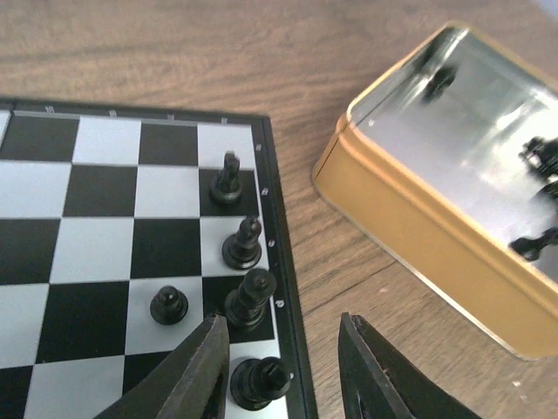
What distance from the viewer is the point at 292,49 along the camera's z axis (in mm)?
292

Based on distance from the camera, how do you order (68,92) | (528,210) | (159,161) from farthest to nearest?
(528,210), (68,92), (159,161)

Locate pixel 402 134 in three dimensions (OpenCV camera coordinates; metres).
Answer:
(0.094, -0.061, 0.266)

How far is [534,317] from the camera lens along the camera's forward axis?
0.571ft

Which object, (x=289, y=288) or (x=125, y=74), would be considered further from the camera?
(x=125, y=74)

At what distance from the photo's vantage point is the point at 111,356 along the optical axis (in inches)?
5.34

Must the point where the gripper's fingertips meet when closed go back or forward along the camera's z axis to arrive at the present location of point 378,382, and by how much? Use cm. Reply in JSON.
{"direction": "back", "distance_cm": 3.5}

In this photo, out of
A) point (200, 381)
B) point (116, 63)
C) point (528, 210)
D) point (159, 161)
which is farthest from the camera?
point (528, 210)

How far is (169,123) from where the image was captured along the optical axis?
0.200m

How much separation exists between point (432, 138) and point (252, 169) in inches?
6.32

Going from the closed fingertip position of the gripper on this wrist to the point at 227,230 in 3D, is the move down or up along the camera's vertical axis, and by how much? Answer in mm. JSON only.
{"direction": "up", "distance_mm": 26}

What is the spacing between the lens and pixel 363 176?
0.620ft

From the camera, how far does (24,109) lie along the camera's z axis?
18.1 cm

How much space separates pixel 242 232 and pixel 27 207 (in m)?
0.103

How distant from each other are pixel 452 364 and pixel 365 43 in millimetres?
282

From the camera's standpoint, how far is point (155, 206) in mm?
172

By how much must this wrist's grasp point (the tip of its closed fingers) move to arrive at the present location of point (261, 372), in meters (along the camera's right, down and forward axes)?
(-0.008, 0.022, 0.026)

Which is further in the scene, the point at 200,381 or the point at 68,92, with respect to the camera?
the point at 68,92

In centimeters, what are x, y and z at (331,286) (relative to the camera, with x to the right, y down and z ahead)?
(2.8, 4.2, 19.2)

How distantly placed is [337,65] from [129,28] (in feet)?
0.556

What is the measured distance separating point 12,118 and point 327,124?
0.193 meters

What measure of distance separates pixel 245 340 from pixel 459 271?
12.2 centimetres

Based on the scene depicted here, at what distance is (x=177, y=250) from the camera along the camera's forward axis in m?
0.164

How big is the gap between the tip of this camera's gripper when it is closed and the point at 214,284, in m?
0.073

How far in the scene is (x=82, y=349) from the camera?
0.441 feet

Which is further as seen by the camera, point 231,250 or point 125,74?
point 125,74

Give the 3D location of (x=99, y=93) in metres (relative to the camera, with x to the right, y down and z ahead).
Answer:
(-0.118, -0.077, 0.219)
